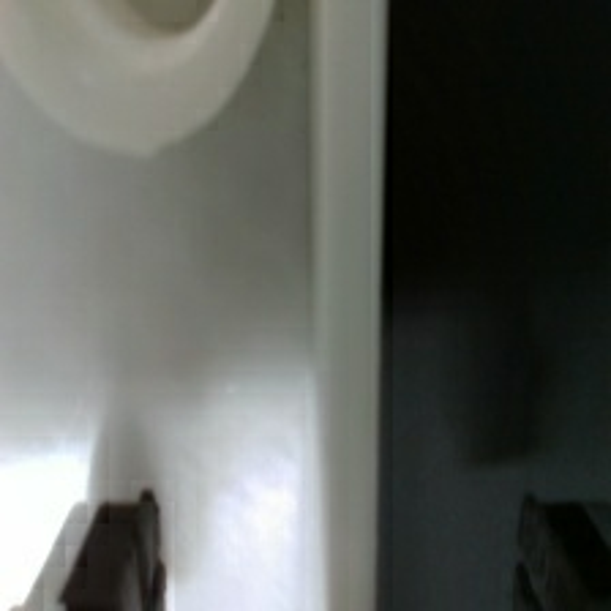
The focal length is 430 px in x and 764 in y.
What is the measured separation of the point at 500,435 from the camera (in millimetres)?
96

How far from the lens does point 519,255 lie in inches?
3.45

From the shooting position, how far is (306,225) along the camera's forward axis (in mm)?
81

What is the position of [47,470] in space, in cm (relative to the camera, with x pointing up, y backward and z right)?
(-1.9, -8.7, -5.3)

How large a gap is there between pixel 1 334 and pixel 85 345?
1.5 cm

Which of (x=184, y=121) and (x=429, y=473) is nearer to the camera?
(x=184, y=121)

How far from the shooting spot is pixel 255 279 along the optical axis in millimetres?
83

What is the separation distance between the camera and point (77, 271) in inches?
3.13

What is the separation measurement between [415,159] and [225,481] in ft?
0.177

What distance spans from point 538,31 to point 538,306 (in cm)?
3.1

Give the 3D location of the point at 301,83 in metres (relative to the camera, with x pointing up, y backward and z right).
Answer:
(0.022, -0.076, -0.001)

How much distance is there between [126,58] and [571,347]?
9.3cm

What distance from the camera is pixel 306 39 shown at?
0.075 metres

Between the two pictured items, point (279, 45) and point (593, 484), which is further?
point (593, 484)

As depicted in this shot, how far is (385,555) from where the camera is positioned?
3.93 inches

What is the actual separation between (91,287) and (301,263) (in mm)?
39

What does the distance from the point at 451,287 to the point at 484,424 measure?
0.021 meters

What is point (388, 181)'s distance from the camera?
0.083 m

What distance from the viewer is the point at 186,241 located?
80mm

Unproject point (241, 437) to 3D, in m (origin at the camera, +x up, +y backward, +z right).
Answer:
(-0.016, -0.090, -0.014)
